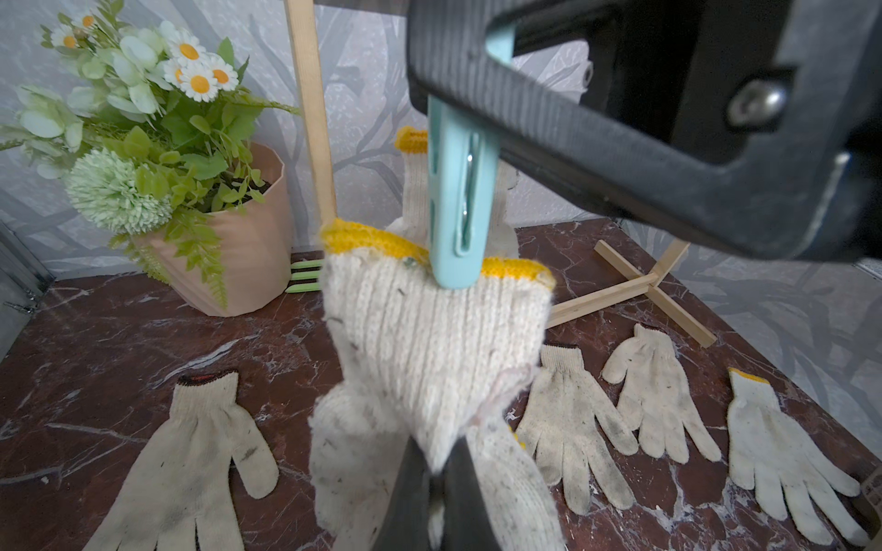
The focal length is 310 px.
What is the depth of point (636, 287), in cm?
59.2
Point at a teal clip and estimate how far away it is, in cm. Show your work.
Position in the image: (459, 201)
Edges: (429, 192), (493, 193)
Size in pixels = sqrt((493 - 429)^2 + (193 - 192)^2) = 64 px
True size: about 1.6 cm
Depth = focal length * true size / size in pixels = 310 * 1.6 / 64 = 7.8 cm
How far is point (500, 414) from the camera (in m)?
0.10
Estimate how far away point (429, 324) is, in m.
0.09
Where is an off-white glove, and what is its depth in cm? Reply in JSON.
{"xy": [429, 343], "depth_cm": 8.5}
